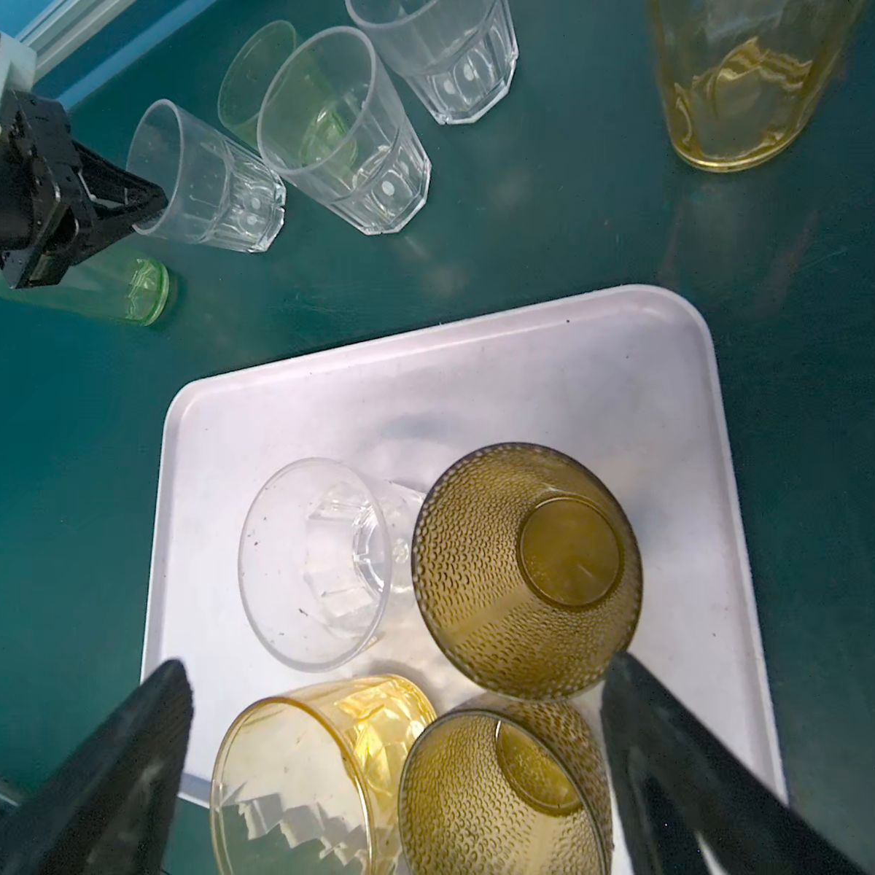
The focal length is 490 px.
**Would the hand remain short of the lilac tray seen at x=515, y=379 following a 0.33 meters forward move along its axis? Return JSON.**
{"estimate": false}

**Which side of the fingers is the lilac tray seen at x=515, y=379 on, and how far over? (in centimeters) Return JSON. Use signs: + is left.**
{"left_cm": -7.4}

